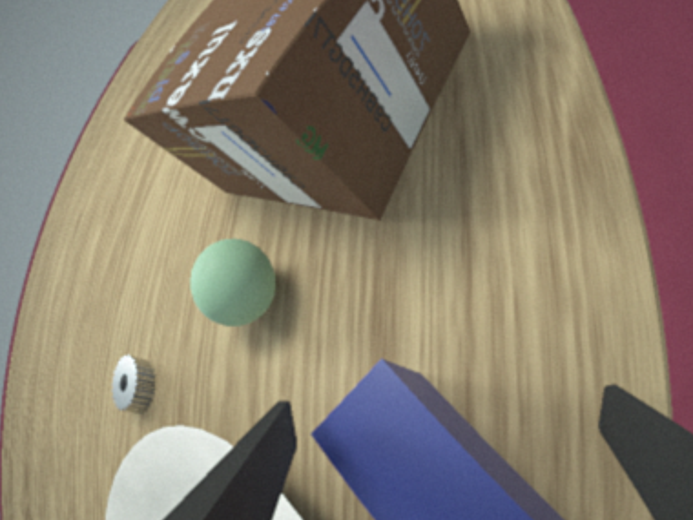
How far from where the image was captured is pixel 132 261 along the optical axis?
29.4 centimetres

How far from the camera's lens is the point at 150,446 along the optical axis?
179 millimetres

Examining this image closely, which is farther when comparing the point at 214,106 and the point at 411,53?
the point at 411,53

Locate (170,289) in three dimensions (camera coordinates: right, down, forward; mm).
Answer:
(-114, 17, 248)

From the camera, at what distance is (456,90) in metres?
0.188

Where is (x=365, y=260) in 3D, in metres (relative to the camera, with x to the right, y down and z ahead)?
(0.008, 0.000, 0.175)

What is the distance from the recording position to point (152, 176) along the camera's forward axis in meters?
0.333

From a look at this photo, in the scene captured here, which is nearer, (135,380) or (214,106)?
(214,106)

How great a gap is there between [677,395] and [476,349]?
0.821 m

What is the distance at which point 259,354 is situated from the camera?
0.611 feet

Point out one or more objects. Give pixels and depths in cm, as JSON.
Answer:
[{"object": "ball", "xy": [232, 281], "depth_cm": 16.5}, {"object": "box", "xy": [312, 68], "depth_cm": 12.7}, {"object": "block", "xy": [447, 499], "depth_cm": 9.1}, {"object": "gear", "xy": [137, 385], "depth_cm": 21.2}]

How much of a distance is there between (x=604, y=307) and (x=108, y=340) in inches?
12.47

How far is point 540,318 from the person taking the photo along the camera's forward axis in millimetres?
127

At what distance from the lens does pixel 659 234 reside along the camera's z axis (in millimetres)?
750

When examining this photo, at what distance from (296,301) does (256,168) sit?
6.3cm

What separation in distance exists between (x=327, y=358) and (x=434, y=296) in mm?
52

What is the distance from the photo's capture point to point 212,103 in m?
0.130
